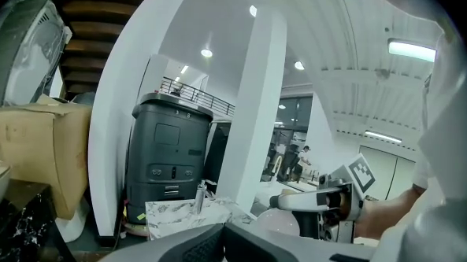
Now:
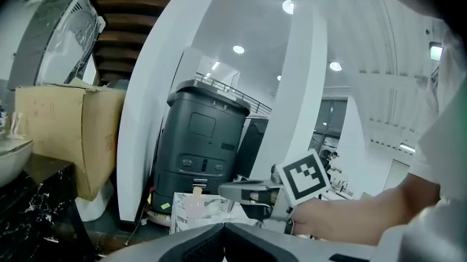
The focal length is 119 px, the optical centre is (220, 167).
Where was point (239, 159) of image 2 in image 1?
[209, 163]
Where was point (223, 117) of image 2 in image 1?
[187, 125]
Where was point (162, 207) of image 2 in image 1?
[138, 218]
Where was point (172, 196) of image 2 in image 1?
[144, 206]
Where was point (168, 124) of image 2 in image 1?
[135, 136]
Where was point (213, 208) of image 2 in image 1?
[184, 212]
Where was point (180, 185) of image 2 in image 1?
[153, 194]
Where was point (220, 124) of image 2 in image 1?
[185, 132]
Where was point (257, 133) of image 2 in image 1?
[223, 136]
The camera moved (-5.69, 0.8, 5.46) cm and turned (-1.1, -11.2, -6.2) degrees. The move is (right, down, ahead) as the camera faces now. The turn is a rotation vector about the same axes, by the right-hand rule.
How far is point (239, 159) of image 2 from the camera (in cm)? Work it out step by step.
Match in image 1: (209, 163)
Lens distortion: small
With the camera's turn undone = (209, 163) rotated by (1.1, 11.2, 6.2) degrees = (233, 161)
Parallax in x = 233 − 239 = -6 px, too small to triangulate
Depth by eye ≈ 121.0 cm
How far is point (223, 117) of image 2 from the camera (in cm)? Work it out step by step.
Match in image 1: (187, 125)
Lens distortion: small
With the camera's turn undone = (187, 125) rotated by (1.1, 11.2, 6.2) degrees = (216, 122)
Parallax in x = 216 − 223 = -7 px, too small to triangulate
Depth by eye ≈ 74.5 cm
